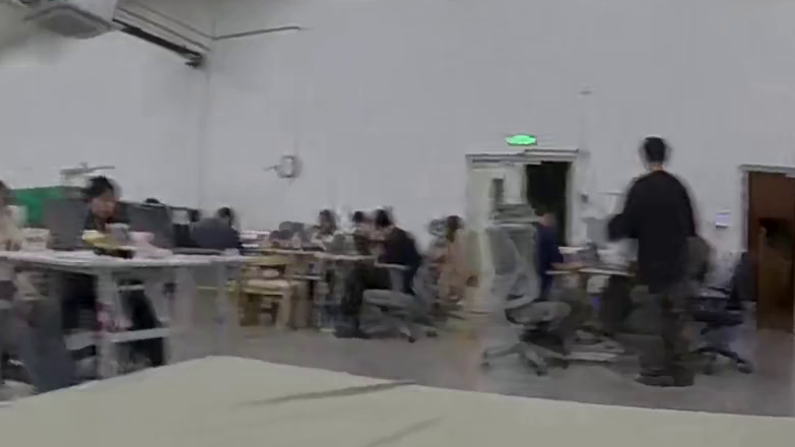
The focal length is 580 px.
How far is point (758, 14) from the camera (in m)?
6.415
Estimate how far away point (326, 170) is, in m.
8.102
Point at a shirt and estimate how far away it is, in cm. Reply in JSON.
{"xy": [655, 215], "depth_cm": 360.7}
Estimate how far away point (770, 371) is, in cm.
435.6
